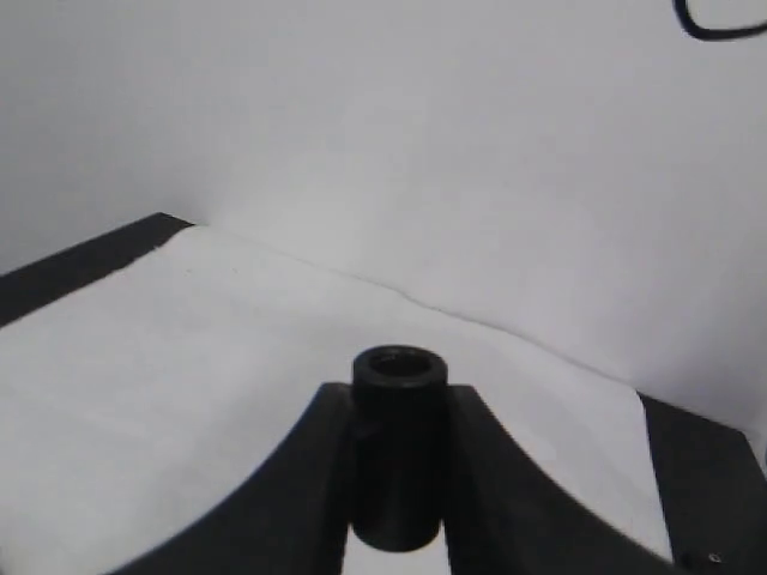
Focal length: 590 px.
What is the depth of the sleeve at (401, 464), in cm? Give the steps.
Physical size ≈ 3.6 cm
Edges: (400, 345), (402, 551)
Apparent size = √((402 - 400)² + (551 - 345)²) = 206 px
Depth = focal length · physical size / apparent size = 590 · 3.6 / 206 = 10.3 cm
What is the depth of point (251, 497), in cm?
7.7
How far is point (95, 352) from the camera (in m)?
0.52
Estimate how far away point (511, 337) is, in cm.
73.1
